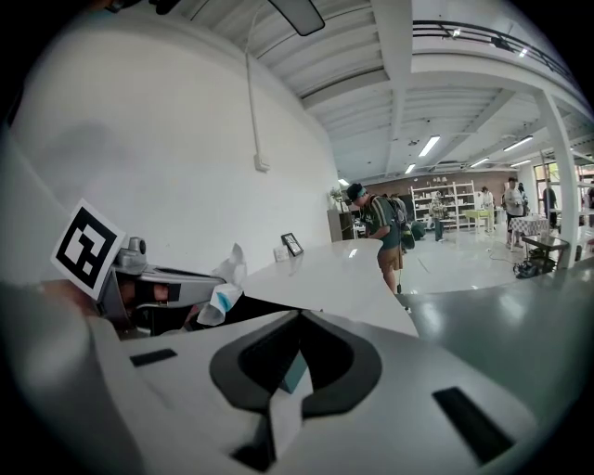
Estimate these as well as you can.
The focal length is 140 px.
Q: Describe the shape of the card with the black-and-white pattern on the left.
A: The card is square and appears tilted.
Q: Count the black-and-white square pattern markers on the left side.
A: One.
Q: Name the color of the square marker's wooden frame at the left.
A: It has no wooden frame; its border is plain white.
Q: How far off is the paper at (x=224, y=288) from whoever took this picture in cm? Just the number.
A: 15.2
